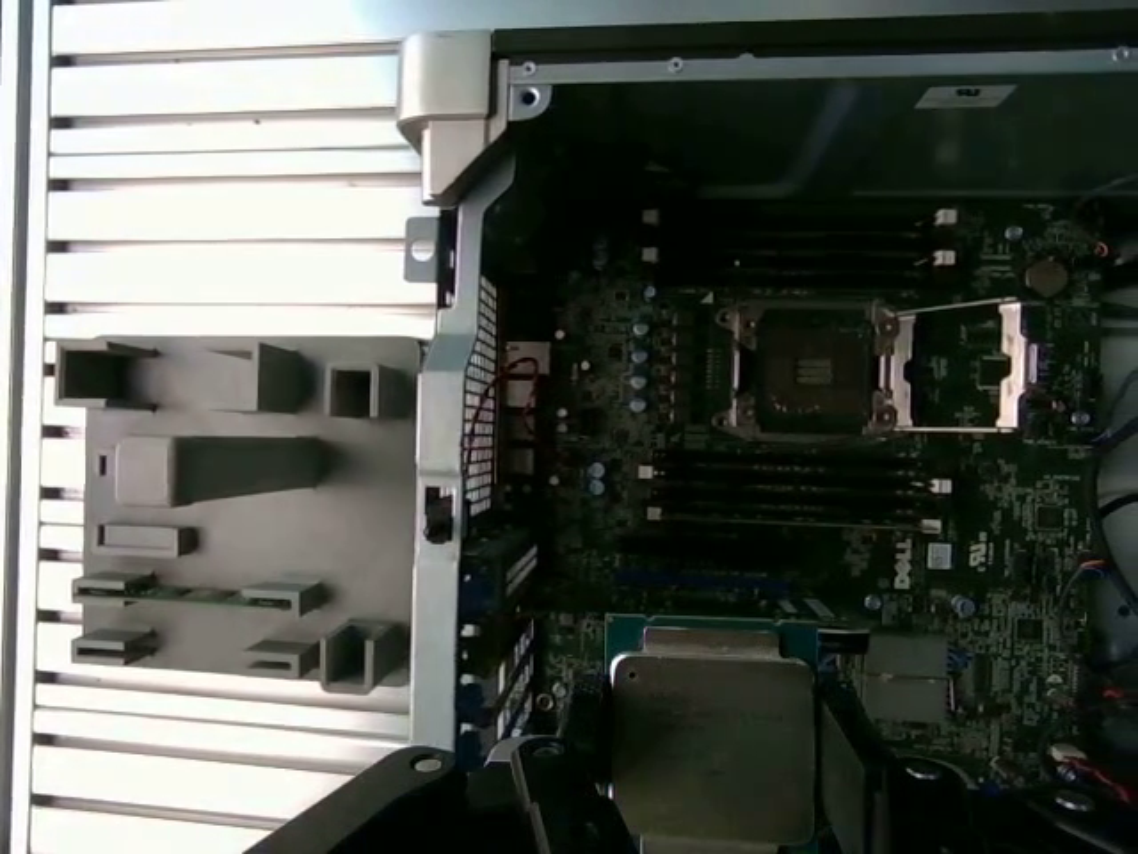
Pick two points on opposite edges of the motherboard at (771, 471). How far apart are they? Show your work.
Real span ≈ 28.7 cm
Edge pixels: (536, 451), (1086, 498)
Apparent span = √((1086 - 536)² + (498 - 451)²) = 552 px
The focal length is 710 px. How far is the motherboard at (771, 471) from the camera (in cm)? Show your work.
Depth = focal length · real span / apparent span = 710 · 28.7 / 552 = 36.9 cm
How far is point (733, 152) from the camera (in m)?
0.322
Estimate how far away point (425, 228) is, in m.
0.263
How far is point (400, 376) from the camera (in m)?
0.413
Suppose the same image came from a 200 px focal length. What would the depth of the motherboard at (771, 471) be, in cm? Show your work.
Depth = focal length · real span / apparent span = 200 · 28.7 / 552 = 10.4 cm
